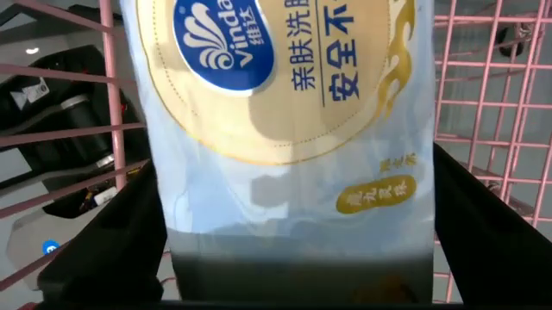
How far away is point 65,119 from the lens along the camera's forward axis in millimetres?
632

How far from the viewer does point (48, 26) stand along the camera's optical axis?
1.920ft

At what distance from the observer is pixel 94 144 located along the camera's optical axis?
66.0 centimetres

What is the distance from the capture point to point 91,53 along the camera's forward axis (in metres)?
0.586

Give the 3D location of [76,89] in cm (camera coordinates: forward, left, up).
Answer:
(62.6, 44.0, 14.9)

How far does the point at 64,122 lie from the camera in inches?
25.02

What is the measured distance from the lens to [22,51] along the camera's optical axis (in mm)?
588

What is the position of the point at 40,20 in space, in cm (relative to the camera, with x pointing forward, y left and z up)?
(59.8, 49.5, 29.0)

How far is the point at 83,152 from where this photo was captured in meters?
0.661

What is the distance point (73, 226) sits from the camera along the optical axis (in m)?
0.662

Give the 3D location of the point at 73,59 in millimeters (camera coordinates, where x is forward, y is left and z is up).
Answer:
(601, 428, 207)

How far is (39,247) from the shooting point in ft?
2.276
